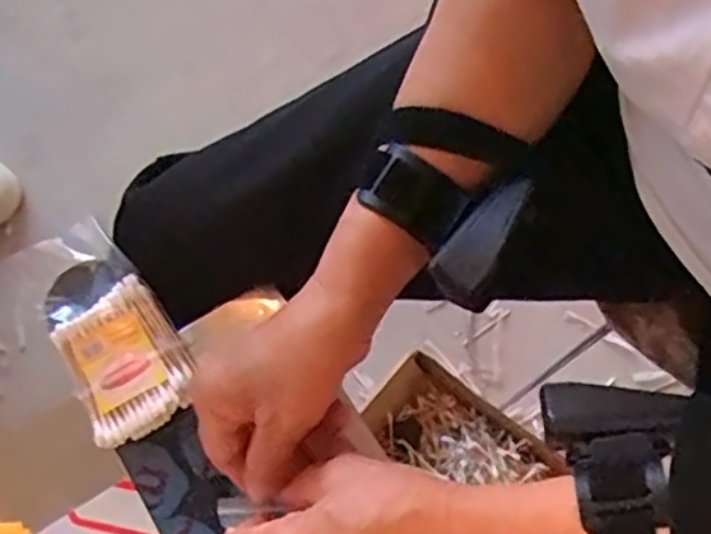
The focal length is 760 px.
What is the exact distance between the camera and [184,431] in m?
0.434

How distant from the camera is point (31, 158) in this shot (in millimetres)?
999

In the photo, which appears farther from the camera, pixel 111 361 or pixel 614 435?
pixel 111 361

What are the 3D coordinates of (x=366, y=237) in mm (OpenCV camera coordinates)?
(6, -15, 379)

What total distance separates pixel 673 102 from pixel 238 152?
0.277 metres

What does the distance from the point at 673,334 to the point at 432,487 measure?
0.216 m

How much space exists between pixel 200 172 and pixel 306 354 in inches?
6.09

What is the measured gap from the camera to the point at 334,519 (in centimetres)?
33.7

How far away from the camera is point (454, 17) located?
380 millimetres

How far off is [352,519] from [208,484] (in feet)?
0.409

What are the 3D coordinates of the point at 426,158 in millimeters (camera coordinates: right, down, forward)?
(36, -54, 379)

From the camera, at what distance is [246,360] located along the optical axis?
0.379m

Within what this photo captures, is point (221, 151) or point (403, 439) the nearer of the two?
point (221, 151)

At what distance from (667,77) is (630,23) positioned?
2.4cm

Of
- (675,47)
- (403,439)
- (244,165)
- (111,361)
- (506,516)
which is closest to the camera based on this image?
(675,47)

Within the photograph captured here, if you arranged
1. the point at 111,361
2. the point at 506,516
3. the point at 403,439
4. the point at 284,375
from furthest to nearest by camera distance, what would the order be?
the point at 403,439 > the point at 111,361 > the point at 284,375 > the point at 506,516

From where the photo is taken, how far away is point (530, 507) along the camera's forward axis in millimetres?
317

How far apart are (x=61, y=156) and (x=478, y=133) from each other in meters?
0.786

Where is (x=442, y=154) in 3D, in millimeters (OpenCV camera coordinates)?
(44, -57, 380)

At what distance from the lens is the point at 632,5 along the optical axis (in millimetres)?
261

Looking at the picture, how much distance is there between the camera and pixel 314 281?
1.273ft

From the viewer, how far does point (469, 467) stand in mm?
813

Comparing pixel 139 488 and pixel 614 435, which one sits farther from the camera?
pixel 139 488
